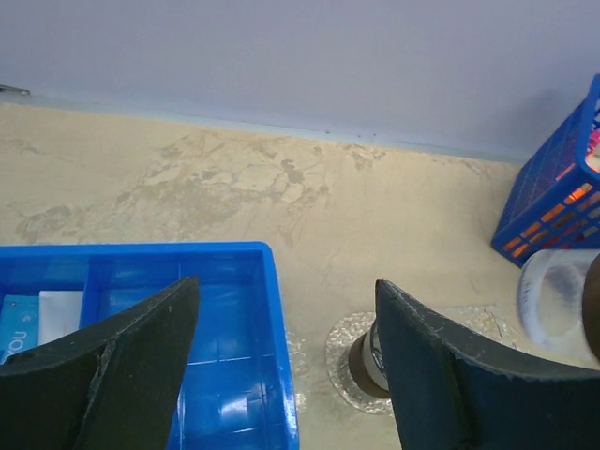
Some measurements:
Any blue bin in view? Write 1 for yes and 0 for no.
1
